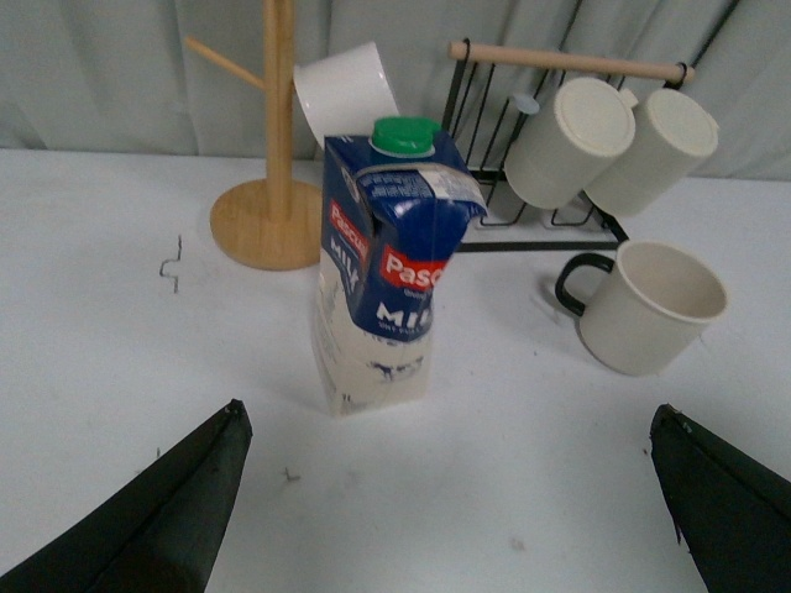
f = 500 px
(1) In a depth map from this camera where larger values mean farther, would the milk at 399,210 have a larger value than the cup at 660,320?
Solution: no
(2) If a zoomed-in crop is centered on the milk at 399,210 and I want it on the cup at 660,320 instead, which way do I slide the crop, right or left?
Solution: right
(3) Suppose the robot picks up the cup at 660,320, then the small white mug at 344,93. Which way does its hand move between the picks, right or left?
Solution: left
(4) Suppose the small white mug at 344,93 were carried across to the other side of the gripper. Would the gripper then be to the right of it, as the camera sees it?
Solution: no
